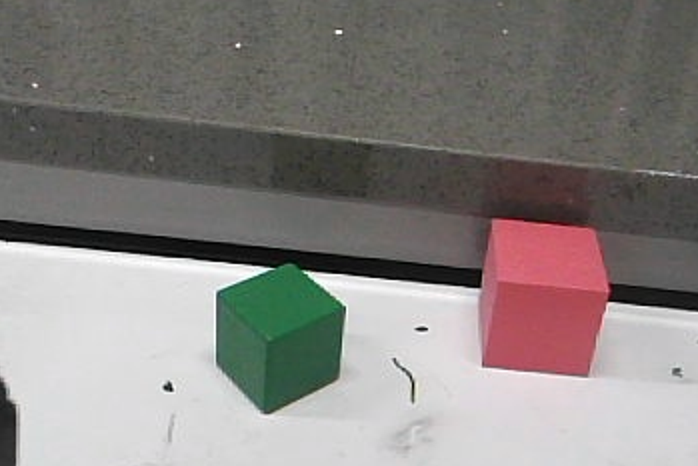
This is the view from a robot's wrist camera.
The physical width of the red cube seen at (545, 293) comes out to 6 centimetres.
